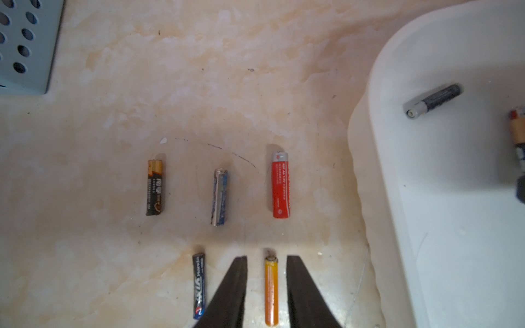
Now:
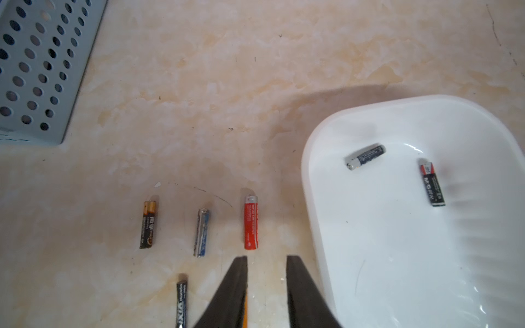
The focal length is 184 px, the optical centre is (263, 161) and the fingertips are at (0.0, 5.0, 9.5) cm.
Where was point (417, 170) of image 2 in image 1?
[504, 118]
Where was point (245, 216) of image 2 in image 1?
[273, 177]
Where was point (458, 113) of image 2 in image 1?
out of view
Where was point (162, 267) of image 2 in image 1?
[174, 237]
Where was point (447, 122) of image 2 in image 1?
out of view
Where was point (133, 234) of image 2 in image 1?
[138, 199]
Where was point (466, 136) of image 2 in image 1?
out of view
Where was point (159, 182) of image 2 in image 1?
[165, 137]
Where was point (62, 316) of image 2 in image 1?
[67, 289]
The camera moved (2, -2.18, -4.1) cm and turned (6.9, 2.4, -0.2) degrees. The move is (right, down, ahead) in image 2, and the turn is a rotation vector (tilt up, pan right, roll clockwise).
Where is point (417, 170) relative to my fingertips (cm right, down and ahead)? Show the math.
Same point in image 1: (504, 118)
Lens distortion: small
Corrected for the turn = (504, 118) rotated by (-6.9, -2.4, 0.2) degrees = (480, 143)
Disparity in x = 480 - 417 = 63 px
Pixels from centre = 480 - 263 = 217 px
Depth = (focal length × move right - pixels from centre × move ahead) / disparity = (184 × 2 - 217 × (-4.1)) / 63 = (368 - (-889.7)) / 63 = 1257.7 / 63 = 20.0 cm
Right of the camera = (x - centre x) × depth / focal length = (417 - 263) × 20.0 / 184 = 16.7 cm
Down from the camera = (y - centre y) × depth / focal length = (170 - 161) × 20.0 / 184 = 1.0 cm
Offset = (right, down, depth) - fingertips = (16.7, 1.0, 20.0) - (0.0, 5.0, 9.5) = (16.7, -4.0, 10.5) cm
Would closing now pinch that exact spot? no
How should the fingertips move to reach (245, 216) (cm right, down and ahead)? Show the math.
Same point in image 1: (273, 177)
Lens distortion: small
Corrected for the turn = (273, 177) rotated by (-6.9, -2.4, 0.2) degrees = (265, 200)
Disparity in x = 265 - 245 = 20 px
Pixels from centre = 265 - 263 = 2 px
Depth = (focal length × move right - pixels from centre × move ahead) / disparity = (184 × 2 - 2 × (-4.1)) / 20 = (368 - (-8.2)) / 20 = 376.2 / 20 = 18.8 cm
Right of the camera ≈ -1.9 cm
Down from the camera ≈ 5.2 cm
Offset = (right, down, depth) - fingertips = (-1.9, 5.2, 18.8) - (0.0, 5.0, 9.5) = (-1.9, 0.2, 9.3) cm
Would closing now pinch that exact spot? no
